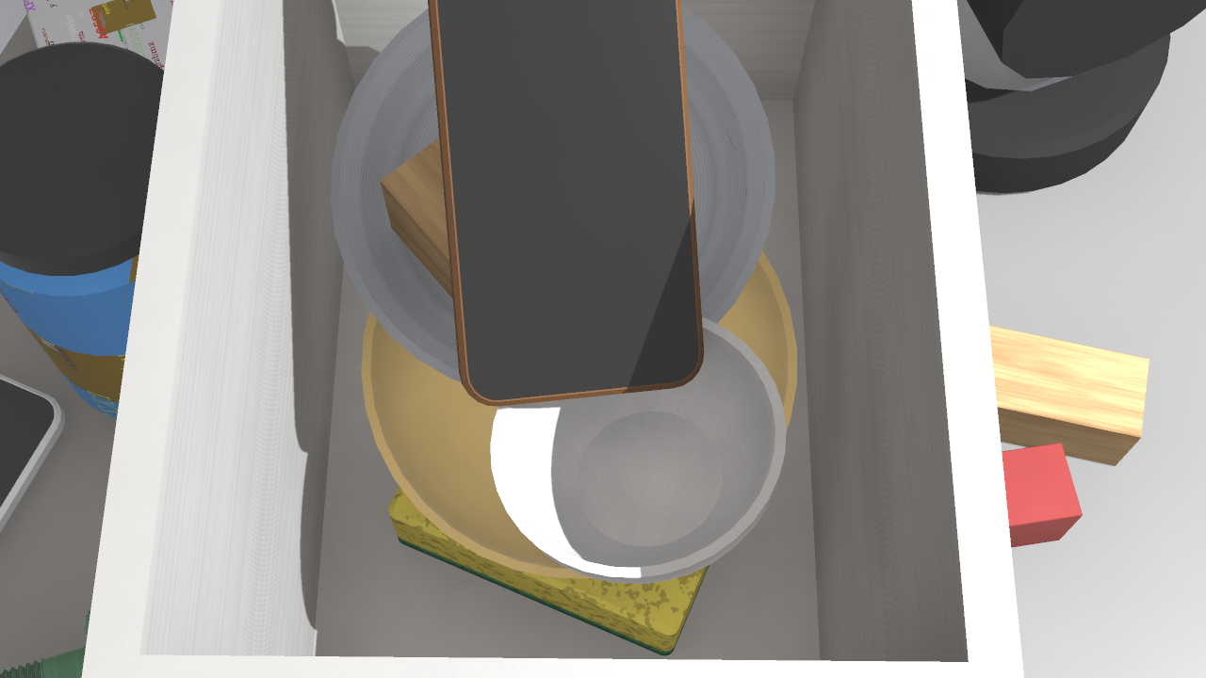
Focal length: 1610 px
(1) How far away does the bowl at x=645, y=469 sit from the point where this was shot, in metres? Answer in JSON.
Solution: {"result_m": 0.483}
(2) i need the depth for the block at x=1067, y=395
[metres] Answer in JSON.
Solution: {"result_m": 0.574}
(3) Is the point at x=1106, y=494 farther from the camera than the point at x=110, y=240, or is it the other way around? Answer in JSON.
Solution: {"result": "point at x=1106, y=494"}
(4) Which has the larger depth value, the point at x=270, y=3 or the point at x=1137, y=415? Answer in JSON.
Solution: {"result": "point at x=1137, y=415"}
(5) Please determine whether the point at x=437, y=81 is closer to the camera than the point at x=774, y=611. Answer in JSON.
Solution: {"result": true}
